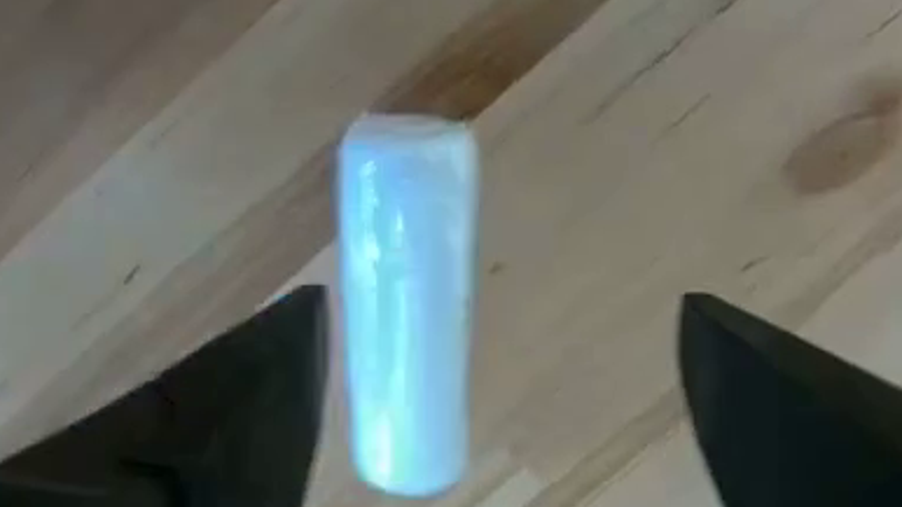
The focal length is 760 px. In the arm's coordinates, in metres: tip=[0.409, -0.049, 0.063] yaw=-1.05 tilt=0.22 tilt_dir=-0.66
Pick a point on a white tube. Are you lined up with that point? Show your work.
White tube: pixel (403, 297)
Where the gripper would land: (464, 252)
Gap right in the picture ≈ -0.012 m
Gap up in the picture ≈ -0.008 m
Picture right, in the arm's axes = (cos(yaw), sin(yaw)) = (cos(-1.05), sin(-1.05)) = (0.498, -0.867)
Picture up, in the arm's axes = (-sin(yaw), cos(yaw)) = (0.867, 0.498)
Move = gap right · picture right + gap up · picture up = -0.012 · (0.498, -0.867) + (-0.008) · (0.867, 0.498) = (-0.013, 0.006) m
Goal = tip + move = (0.409, -0.049) + (-0.013, 0.006) = (0.396, -0.043) m
Distance to move = √((-0.013)² + 0.006²) = 0.014 m
Lined up (within 0.02 m)? 0.014 < 0.02, so yes
